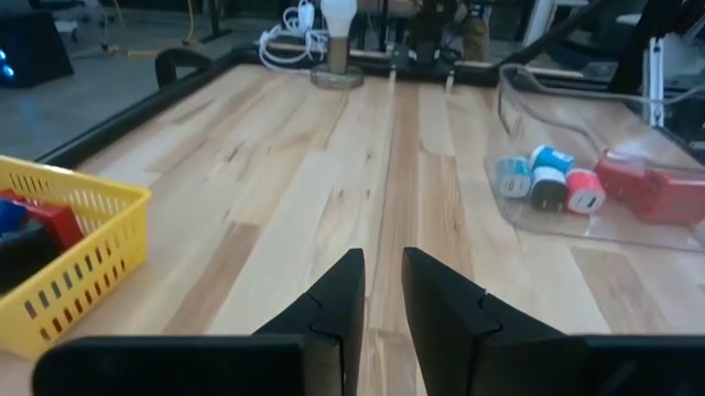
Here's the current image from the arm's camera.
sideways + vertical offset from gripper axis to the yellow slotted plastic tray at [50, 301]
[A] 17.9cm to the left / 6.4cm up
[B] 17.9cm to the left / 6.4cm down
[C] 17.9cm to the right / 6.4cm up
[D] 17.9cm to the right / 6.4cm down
[B] 17.9cm to the left / 6.4cm down
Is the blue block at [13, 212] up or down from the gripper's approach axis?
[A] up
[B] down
[B] down
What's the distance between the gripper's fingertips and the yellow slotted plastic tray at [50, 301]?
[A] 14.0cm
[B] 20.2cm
[B] 20.2cm
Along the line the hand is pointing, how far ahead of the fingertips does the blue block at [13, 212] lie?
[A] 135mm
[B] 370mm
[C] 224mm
[A] 135mm
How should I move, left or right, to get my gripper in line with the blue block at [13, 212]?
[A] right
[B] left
[B] left
